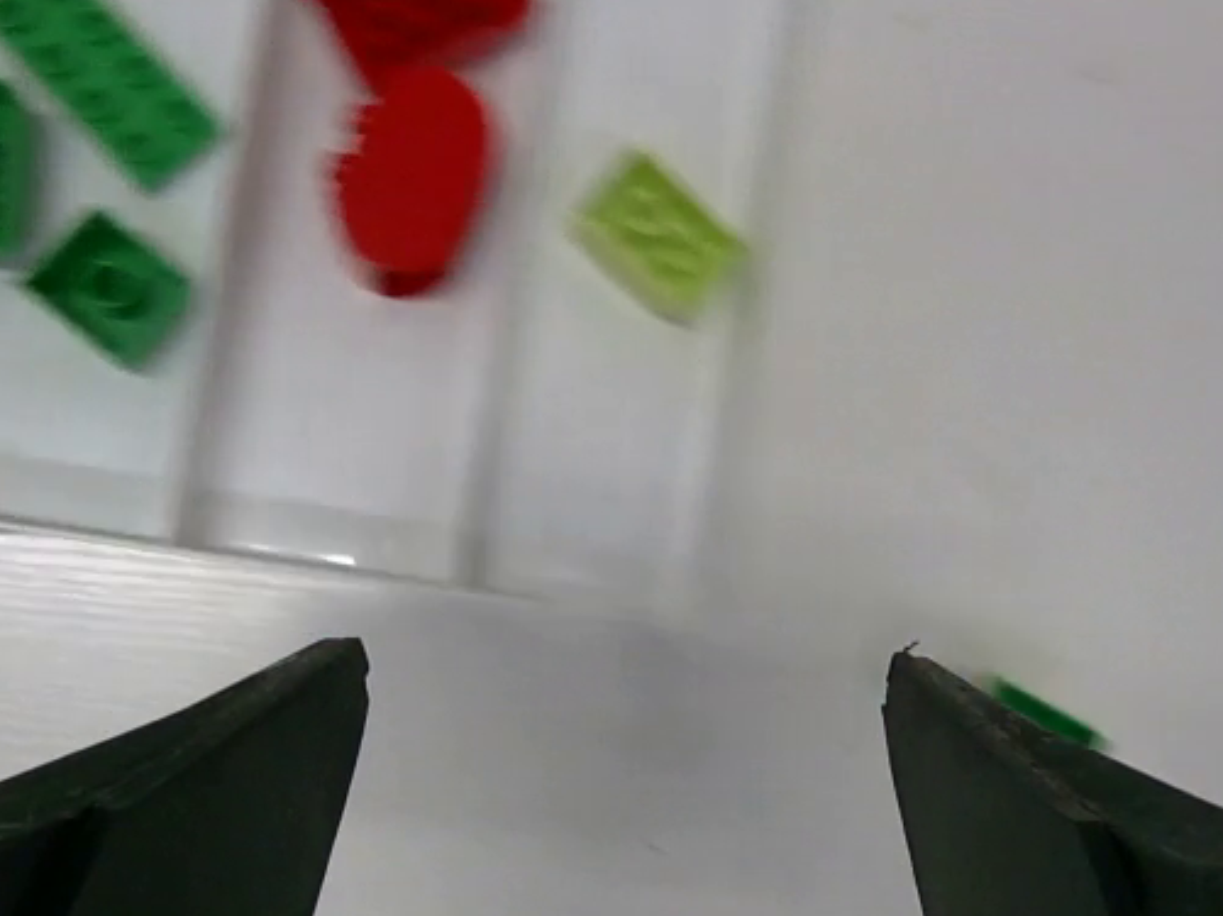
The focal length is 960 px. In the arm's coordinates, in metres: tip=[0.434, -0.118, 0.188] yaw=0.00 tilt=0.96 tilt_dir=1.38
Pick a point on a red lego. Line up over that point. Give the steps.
Red lego: pixel (411, 177)
Spot straight below the gripper: (502, 639)
Gap right in the image: about -0.033 m
Gap up in the image: about 0.134 m
Image right, in the arm's axes = (cos(yaw), sin(yaw)) = (cos(0.00), sin(0.00)) = (1.000, 0.000)
Image up, in the arm's axes = (-sin(yaw), cos(yaw)) = (0.000, 1.000)
Move = gap right * image right + gap up * image up = -0.033 * (1.000, 0.000) + 0.134 * (0.000, 1.000) = (-0.033, 0.134) m
New position = tip + move = (0.434, -0.118) + (-0.033, 0.134) = (0.401, 0.016) m
Length of the move = sqrt((-0.033)^2 + 0.134^2) = 0.138 m
Lined up before the move (within 0.02 m)? 0.138 >= 0.02, so no
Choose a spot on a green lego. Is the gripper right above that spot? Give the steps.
Green lego: pixel (103, 279)
Spot straight below the gripper: (502, 639)
Gap right in the image: about -0.115 m
Gap up in the image: about 0.100 m
Image right, in the arm's axes = (cos(yaw), sin(yaw)) = (cos(0.00), sin(0.00)) = (1.000, 0.000)
Image up, in the arm's axes = (-sin(yaw), cos(yaw)) = (0.000, 1.000)
Move = gap right * image right + gap up * image up = -0.115 * (1.000, 0.000) + 0.100 * (0.000, 1.000) = (-0.115, 0.100) m
New position = tip + move = (0.434, -0.118) + (-0.115, 0.100) = (0.319, -0.018) m
Length of the move = sqrt((-0.115)^2 + 0.100^2) = 0.152 m
Lined up (within 0.02 m)? 0.152 >= 0.02, so no
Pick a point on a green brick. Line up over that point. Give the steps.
Green brick: pixel (59, 28)
Spot straight below the gripper: (502, 639)
Gap right in the image: about -0.131 m
Gap up in the image: about 0.174 m
Image right, in the arm's axes = (cos(yaw), sin(yaw)) = (cos(0.00), sin(0.00)) = (1.000, 0.000)
Image up, in the arm's axes = (-sin(yaw), cos(yaw)) = (0.000, 1.000)
Move = gap right * image right + gap up * image up = -0.131 * (1.000, 0.000) + 0.174 * (0.000, 1.000) = (-0.131, 0.174) m
New position = tip + move = (0.434, -0.118) + (-0.131, 0.174) = (0.303, 0.056) m
Length of the move = sqrt((-0.131)^2 + 0.174^2) = 0.218 m
Lined up before the move (within 0.02 m)? 0.218 >= 0.02, so no
